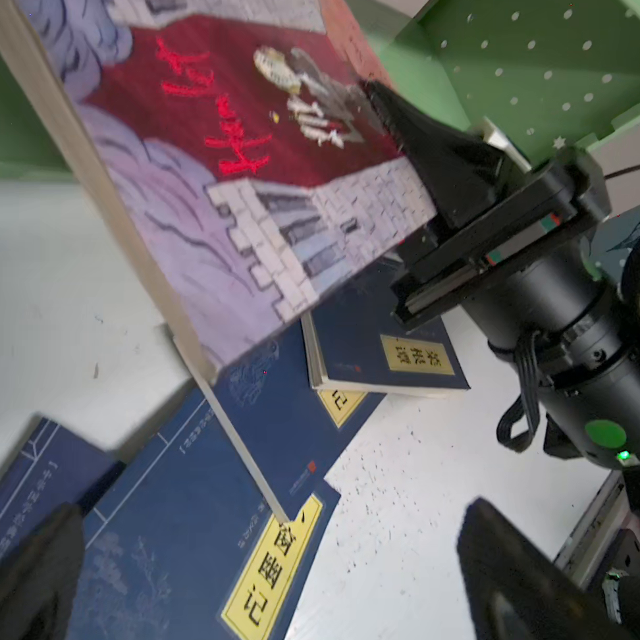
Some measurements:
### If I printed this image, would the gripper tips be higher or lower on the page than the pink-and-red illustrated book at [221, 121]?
lower

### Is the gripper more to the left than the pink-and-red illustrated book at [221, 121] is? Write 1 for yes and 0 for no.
0

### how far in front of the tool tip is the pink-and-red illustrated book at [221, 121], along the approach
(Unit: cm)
7.2

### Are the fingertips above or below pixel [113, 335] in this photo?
below

